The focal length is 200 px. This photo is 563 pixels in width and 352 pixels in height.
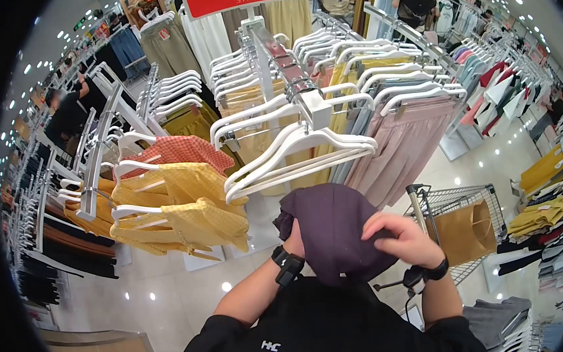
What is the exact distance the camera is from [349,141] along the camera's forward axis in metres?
0.407

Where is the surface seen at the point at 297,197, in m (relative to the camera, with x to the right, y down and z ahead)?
(0.031, 0.041, 0.379)

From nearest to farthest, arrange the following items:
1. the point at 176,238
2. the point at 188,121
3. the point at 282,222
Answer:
the point at 282,222
the point at 176,238
the point at 188,121

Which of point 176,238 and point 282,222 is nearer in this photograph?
point 282,222

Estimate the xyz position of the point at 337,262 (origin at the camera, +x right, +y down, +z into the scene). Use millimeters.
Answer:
(92, 147, 311)

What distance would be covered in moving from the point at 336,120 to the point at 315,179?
0.496 meters

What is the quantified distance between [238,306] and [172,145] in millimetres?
444

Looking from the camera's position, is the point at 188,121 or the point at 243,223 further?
the point at 188,121

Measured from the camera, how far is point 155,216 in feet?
1.386

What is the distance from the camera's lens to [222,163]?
67.2cm

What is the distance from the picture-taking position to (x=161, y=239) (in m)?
0.532

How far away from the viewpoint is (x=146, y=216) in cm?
41.7

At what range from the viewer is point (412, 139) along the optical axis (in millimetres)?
527

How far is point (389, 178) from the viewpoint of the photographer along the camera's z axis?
0.736 m

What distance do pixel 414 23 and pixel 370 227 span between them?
89.40 inches

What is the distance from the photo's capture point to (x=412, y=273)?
27.5cm

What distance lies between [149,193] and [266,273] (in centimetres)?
43.3

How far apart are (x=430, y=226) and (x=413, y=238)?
61.0 centimetres

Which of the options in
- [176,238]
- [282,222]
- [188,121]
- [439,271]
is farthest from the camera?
[188,121]

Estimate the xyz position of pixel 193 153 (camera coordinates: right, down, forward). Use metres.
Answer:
(-0.264, -0.066, 0.562)

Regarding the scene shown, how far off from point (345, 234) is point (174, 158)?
51.0cm

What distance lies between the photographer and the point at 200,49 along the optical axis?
1.526 meters
